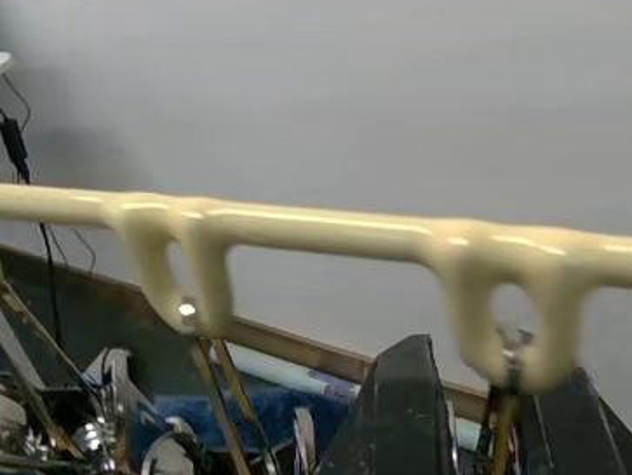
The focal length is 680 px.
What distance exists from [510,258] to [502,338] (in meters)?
0.011

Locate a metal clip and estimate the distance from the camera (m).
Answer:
(490,474), 0.077 m

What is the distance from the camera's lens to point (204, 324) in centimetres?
8.6

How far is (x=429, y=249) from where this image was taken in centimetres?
6.8

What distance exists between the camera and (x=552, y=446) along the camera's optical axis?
6.7 cm

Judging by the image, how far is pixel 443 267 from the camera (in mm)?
68

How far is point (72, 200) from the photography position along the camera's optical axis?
87mm

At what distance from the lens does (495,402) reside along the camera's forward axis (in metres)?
0.076

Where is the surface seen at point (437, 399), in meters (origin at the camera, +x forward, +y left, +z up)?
(0.074, -0.014, -0.018)

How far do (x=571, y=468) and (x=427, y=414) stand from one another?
1.6 centimetres

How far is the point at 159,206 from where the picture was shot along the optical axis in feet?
0.267

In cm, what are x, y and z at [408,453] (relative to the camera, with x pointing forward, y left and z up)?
(6.7, -0.9, -2.2)

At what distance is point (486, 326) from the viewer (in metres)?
0.070
